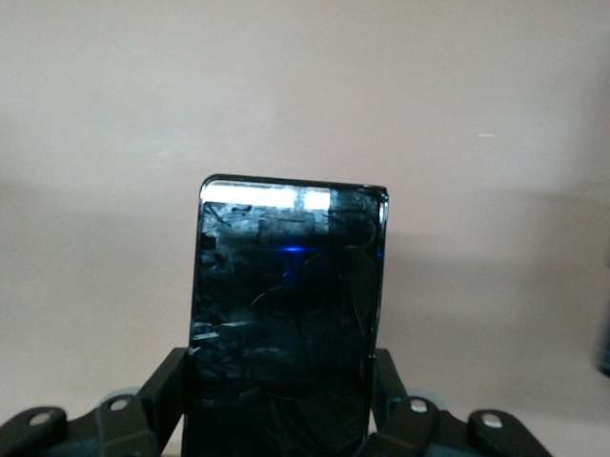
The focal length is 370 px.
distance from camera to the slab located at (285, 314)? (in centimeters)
Somewhere near 14.1 cm.
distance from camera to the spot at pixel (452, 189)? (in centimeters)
Somewhere near 34.0 cm.
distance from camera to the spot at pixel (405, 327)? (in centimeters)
Somewhere near 35.3 cm.
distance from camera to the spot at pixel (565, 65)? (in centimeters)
Somewhere near 33.1 cm.
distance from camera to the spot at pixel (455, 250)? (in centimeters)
Somewhere near 34.6 cm.
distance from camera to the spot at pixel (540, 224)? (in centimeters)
Somewhere near 34.6 cm.
